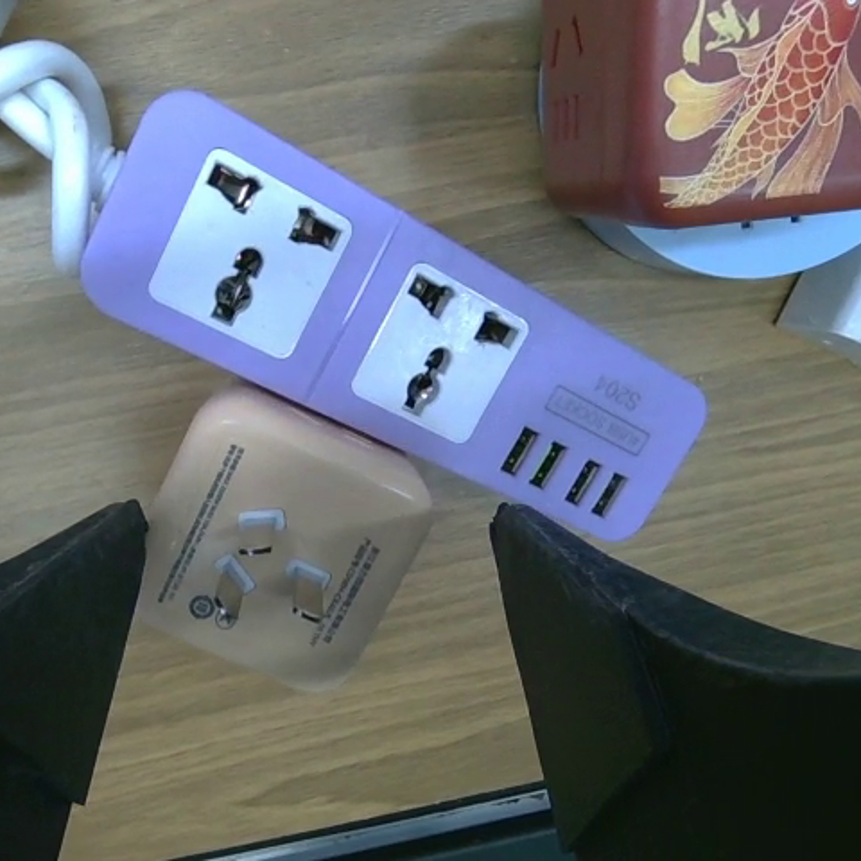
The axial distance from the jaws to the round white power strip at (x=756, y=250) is 0.07 m.
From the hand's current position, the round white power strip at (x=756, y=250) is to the right.
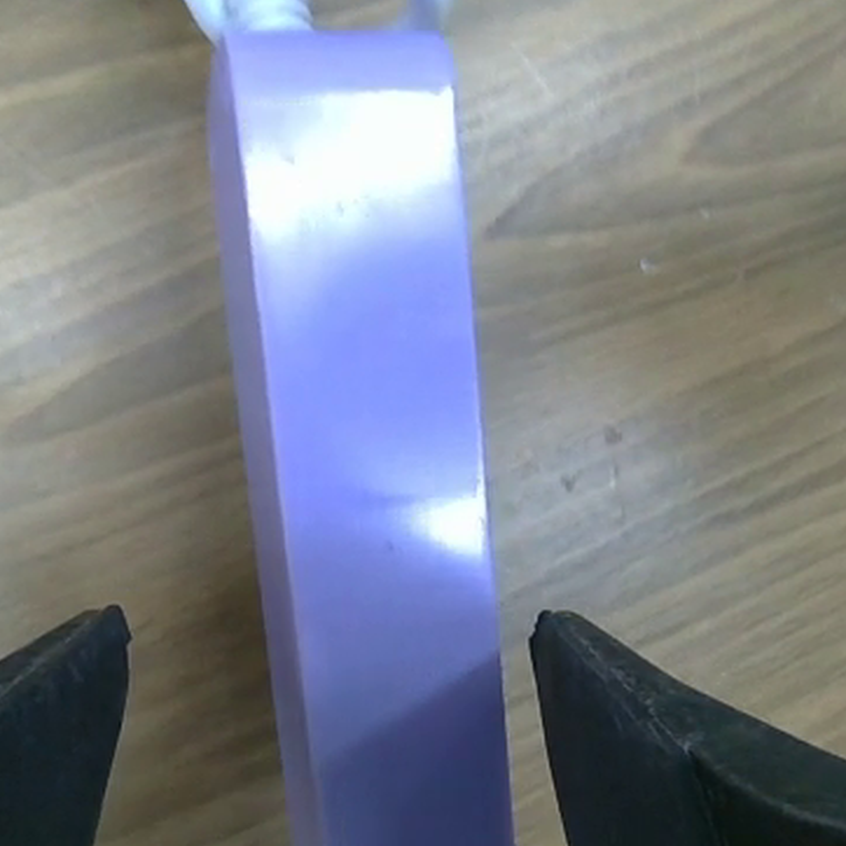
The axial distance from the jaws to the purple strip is 0.04 m.
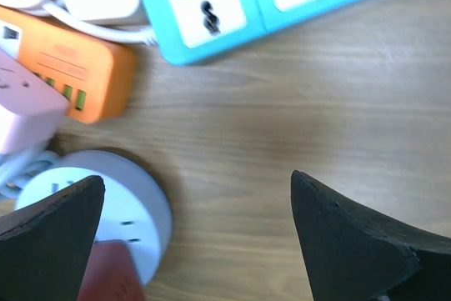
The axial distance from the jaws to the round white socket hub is 0.01 m.
